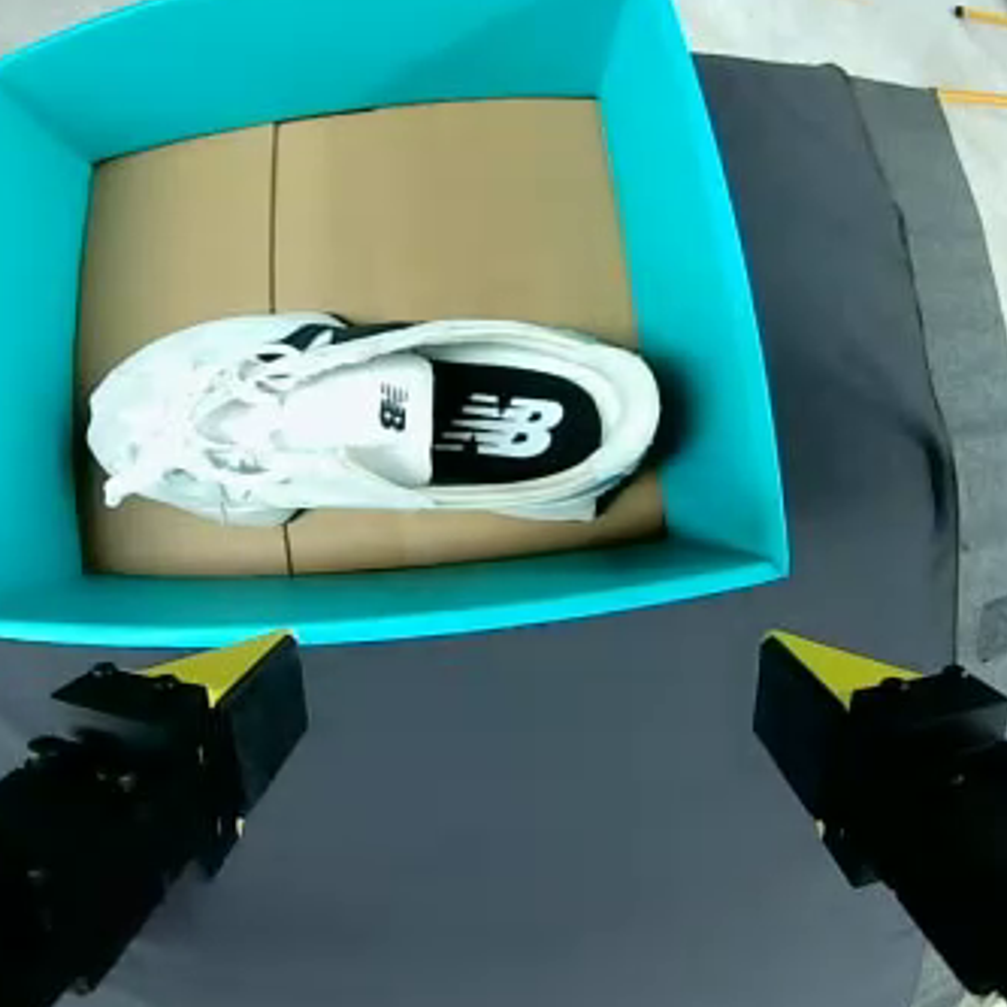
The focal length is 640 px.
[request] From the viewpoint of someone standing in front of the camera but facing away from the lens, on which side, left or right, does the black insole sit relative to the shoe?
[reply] right
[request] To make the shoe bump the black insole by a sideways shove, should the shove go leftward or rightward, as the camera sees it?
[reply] rightward
